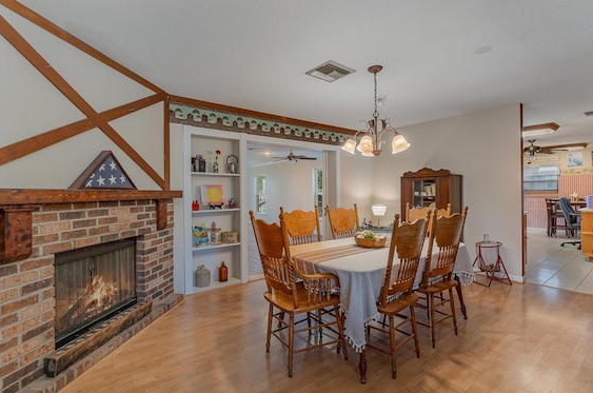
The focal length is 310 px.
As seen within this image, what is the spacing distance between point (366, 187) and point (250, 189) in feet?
18.0

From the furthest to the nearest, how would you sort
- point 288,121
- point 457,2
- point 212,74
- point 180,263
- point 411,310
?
point 288,121, point 180,263, point 212,74, point 411,310, point 457,2

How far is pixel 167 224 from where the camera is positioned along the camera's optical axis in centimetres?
338

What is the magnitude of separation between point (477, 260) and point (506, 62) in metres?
2.86

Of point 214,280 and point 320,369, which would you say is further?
point 214,280

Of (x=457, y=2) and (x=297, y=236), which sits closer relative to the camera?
(x=457, y=2)

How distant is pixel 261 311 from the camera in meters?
3.24

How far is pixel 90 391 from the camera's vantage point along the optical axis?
192 cm

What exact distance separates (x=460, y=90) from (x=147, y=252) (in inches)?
150

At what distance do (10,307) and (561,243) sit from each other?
347 inches

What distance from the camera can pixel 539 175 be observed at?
925 centimetres

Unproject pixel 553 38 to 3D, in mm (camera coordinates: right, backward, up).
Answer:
(1944, -2429, 1197)

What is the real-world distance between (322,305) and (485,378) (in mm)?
1133

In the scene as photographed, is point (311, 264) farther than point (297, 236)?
No

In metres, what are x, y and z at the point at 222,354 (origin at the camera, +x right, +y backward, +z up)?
(-0.57, -2.38, -1.21)

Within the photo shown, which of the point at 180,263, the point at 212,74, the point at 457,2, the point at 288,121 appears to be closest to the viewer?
the point at 457,2

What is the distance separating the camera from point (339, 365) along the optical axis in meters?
2.25

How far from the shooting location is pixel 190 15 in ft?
6.71

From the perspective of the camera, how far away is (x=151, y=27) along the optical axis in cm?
219

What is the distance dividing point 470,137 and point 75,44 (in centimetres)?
481

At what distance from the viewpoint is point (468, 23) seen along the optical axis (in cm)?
219

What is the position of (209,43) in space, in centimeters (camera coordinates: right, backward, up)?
(-69, -243, 119)

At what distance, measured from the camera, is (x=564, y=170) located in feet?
28.7
